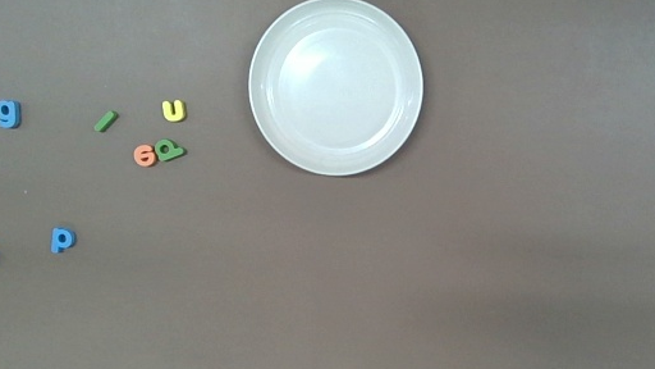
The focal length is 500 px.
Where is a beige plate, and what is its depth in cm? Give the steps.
Location: (335, 85)
Endpoints: (247, 86), (424, 86)
Size in the image = 424 - 247 = 177 px
Real size ≈ 20.1 cm
Distance from the camera = focal length · real size / size in the image = 500 · 20.1 / 177 = 56.8 cm
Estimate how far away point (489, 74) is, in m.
0.580
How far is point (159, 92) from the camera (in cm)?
59.5
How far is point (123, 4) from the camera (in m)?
0.575
